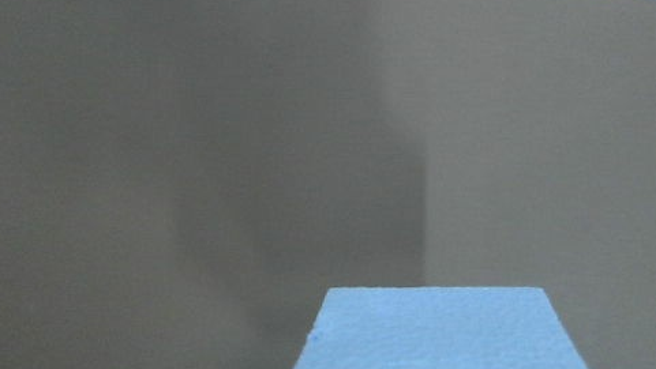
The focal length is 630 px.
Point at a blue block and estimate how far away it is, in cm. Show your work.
Pixel: (394, 357)
Endpoints: (300, 356), (578, 356)
Size in pixels = 578 - 300 = 278 px
True size ~ 5.9 cm
Depth = focal length * true size / size in pixels = 630 * 5.9 / 278 = 13.4 cm
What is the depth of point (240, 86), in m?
0.233
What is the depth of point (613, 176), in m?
0.247
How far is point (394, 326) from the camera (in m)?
0.147
